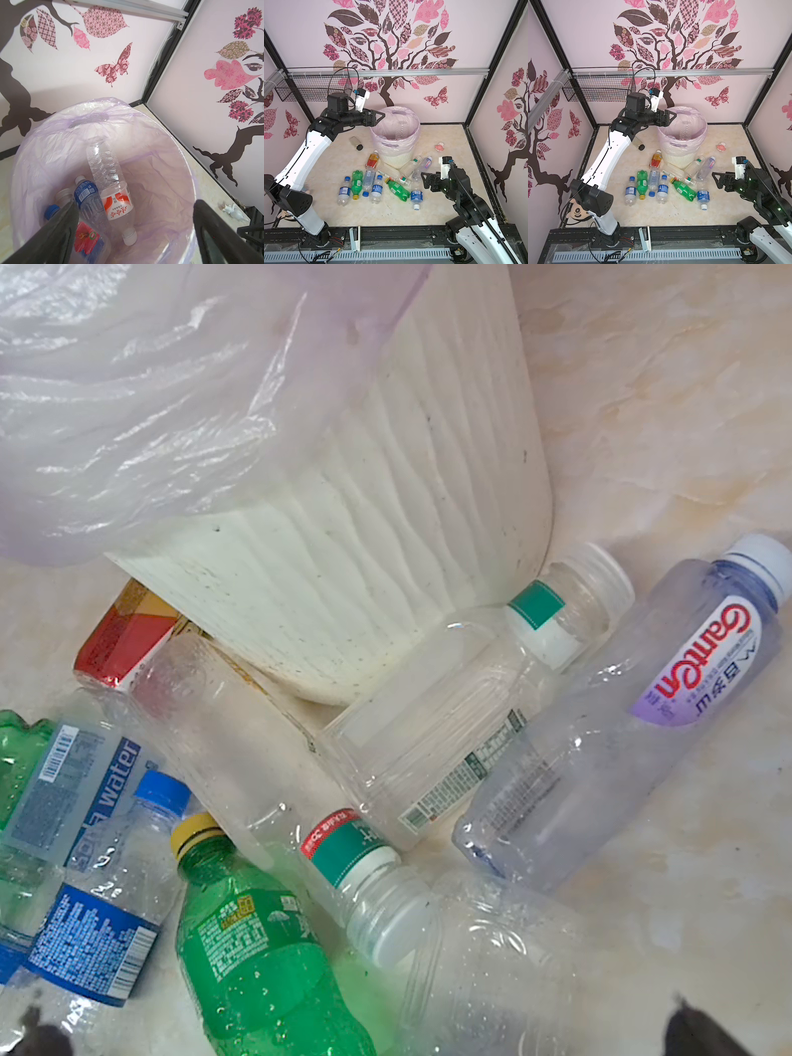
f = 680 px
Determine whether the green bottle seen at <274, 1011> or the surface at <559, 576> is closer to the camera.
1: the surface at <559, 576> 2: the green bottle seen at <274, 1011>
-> 2
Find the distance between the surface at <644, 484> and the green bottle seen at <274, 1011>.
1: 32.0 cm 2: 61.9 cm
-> 1
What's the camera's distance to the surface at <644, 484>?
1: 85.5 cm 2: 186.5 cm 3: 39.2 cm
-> 3
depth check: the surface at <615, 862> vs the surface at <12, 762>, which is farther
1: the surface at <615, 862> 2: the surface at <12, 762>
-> 2
